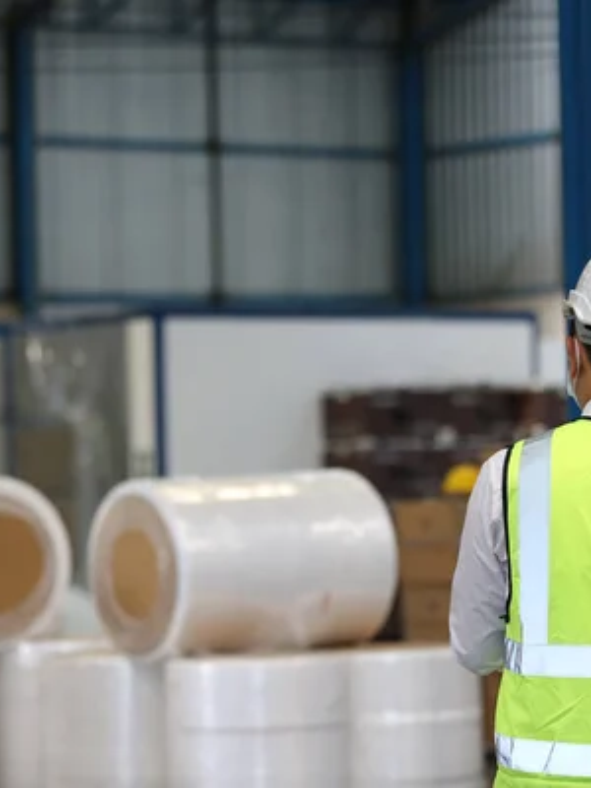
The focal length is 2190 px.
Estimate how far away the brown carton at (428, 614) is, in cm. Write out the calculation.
Endpoints: (425, 586), (425, 642)
Actual size: about 27.9 cm
Apparent size = 642 - 586 = 56 px
Distance = focal length * actual size / apparent size = 2190 * 27.9 / 56 = 1091.1 cm
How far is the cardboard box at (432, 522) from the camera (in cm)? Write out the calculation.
Endpoints: (393, 518), (465, 512)
Actual size: about 36.1 cm
Apparent size = sqrt((465 - 393)^2 + (518 - 512)^2) = 72 px
Distance = focal length * actual size / apparent size = 2190 * 36.1 / 72 = 1098.0 cm
